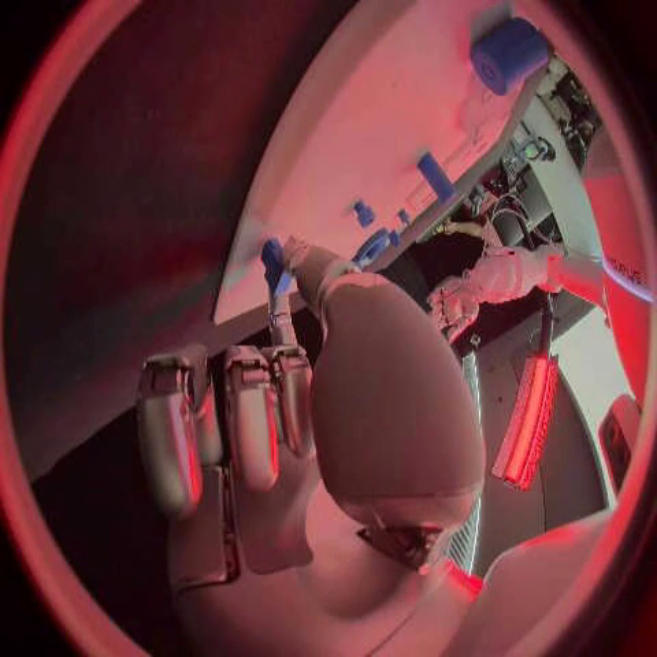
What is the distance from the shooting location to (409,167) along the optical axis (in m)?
0.124

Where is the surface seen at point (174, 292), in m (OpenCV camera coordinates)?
(-0.096, -0.019, 0.096)

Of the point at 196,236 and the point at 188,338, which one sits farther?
the point at 188,338

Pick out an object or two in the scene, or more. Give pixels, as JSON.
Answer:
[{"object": "small blue peg", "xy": [274, 259]}]

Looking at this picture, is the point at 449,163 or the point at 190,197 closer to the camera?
the point at 190,197

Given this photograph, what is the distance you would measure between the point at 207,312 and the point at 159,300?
0.057 meters

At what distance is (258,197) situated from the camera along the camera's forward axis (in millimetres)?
81

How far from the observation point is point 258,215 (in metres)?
0.090

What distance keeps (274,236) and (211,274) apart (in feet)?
0.160

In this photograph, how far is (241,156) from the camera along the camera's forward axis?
6.2 centimetres

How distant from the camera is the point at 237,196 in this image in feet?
0.255

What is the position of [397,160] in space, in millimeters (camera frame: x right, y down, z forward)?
(53, -96, 105)

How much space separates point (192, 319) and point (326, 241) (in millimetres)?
132

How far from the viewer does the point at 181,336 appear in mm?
140

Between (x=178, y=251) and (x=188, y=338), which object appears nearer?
(x=178, y=251)

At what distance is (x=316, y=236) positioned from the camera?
0.461ft

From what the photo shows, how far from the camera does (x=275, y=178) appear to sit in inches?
2.92

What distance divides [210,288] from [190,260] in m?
0.035
